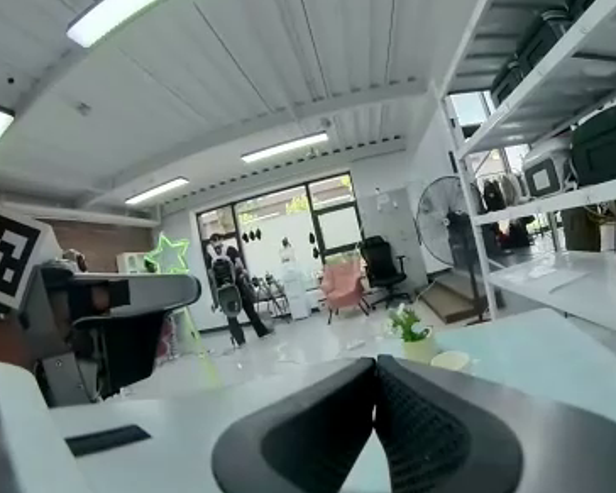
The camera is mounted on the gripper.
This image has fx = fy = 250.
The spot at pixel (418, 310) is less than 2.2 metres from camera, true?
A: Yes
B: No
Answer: B
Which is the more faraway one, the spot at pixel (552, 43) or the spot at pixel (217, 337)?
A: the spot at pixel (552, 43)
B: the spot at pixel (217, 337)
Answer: B
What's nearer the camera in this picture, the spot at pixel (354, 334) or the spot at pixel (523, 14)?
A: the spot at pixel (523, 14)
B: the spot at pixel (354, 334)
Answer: A
